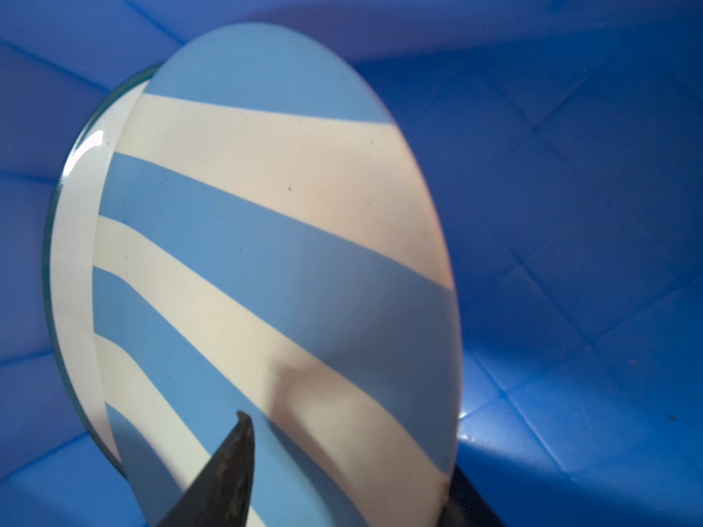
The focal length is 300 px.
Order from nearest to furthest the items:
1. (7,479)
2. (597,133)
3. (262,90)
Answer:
1. (262,90)
2. (597,133)
3. (7,479)

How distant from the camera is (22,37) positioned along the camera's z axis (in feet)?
0.426

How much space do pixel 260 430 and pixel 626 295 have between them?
0.446ft

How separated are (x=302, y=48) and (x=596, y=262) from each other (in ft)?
0.404

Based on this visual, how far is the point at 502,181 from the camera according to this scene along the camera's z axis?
124 millimetres

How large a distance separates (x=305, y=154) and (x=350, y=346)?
2.04 inches

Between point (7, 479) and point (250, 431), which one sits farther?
point (7, 479)

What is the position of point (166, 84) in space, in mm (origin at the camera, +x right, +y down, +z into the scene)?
(-80, -72, 122)

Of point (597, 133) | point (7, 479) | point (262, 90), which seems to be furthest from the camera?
point (7, 479)

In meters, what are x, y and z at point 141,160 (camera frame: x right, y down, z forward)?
(-0.101, -0.046, 0.135)

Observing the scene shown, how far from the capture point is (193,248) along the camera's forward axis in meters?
0.115

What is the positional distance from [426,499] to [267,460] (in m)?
0.051

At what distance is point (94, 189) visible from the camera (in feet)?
0.525

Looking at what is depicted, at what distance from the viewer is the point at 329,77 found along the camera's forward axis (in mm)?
79

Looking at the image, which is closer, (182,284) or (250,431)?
(250,431)

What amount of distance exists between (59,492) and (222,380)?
14.0 cm

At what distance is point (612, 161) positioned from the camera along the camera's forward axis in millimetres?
113

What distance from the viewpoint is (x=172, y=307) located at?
0.123 metres

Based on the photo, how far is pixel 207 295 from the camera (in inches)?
4.35

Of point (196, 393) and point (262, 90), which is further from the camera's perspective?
point (196, 393)

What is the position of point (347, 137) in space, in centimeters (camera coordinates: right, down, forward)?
(-0.2, -3.1, 7.8)

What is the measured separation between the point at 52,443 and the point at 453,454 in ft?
0.799

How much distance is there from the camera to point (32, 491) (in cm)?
14.7
